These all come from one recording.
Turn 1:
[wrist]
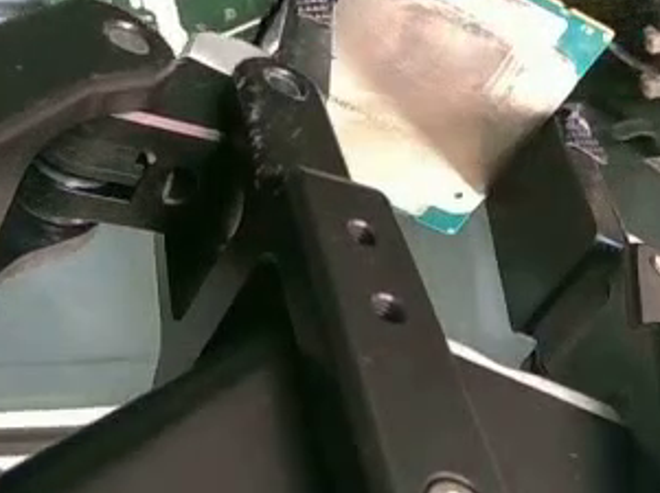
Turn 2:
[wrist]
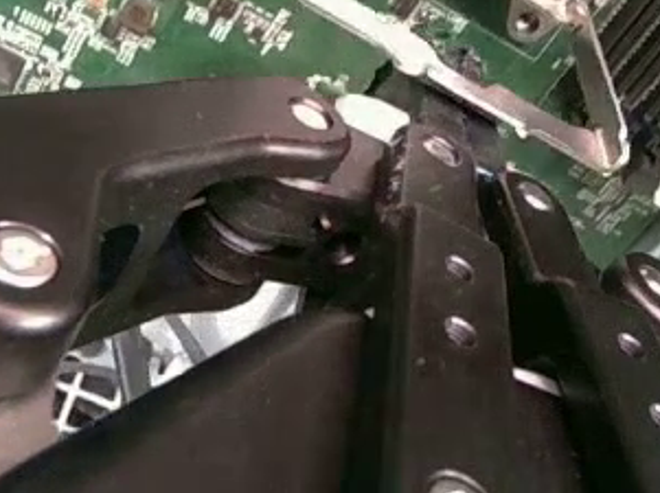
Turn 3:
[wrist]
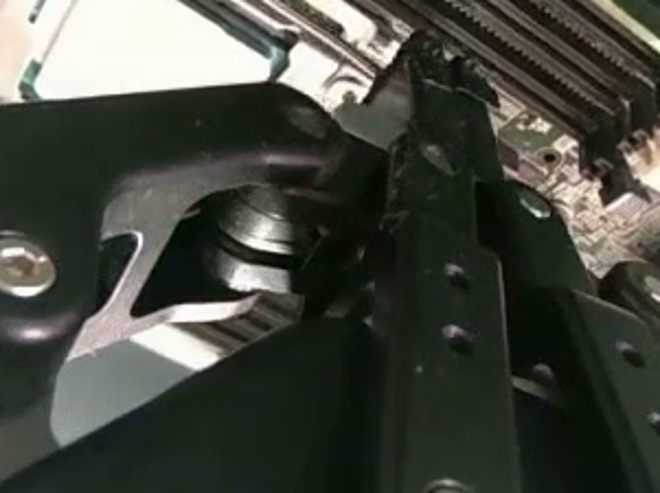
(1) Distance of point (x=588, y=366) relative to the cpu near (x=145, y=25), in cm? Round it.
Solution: Looks like 11 centimetres.
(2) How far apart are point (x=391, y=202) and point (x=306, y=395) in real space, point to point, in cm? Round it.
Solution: 3 centimetres
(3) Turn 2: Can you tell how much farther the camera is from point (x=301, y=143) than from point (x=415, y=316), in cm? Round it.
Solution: Approximately 3 centimetres.
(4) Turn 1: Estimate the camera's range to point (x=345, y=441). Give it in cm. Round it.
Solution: Close to 7 centimetres.
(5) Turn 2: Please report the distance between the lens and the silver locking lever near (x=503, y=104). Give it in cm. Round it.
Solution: Around 15 centimetres.
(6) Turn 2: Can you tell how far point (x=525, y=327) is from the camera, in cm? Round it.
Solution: 10 centimetres from the camera.
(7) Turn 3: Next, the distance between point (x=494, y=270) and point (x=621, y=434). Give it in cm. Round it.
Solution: About 2 centimetres.
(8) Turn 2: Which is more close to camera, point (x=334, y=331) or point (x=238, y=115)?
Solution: Point (x=334, y=331), by the look of it.
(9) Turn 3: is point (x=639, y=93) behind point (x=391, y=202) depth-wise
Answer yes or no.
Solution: yes
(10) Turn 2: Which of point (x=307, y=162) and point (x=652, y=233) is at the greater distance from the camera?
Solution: That would be point (x=652, y=233).
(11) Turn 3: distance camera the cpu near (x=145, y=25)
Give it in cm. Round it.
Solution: 17 centimetres or so.
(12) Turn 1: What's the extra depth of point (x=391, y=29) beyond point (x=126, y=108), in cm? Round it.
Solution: Just about 3 centimetres.
